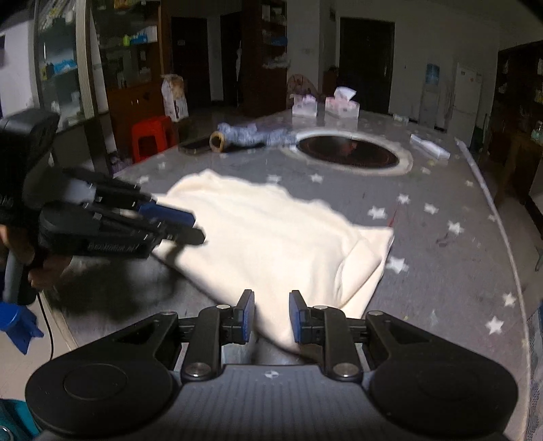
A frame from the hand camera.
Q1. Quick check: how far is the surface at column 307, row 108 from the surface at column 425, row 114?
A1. 431.6 cm.

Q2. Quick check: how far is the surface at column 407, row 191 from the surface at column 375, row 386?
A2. 39.5 cm.

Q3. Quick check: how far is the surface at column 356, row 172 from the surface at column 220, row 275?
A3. 33.0 cm.

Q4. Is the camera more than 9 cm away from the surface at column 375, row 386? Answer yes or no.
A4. No.

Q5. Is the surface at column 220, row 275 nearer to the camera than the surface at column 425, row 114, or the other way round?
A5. The surface at column 220, row 275.

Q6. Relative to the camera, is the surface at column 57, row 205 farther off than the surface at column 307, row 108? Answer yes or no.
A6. No.

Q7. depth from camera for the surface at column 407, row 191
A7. 36.9 cm.

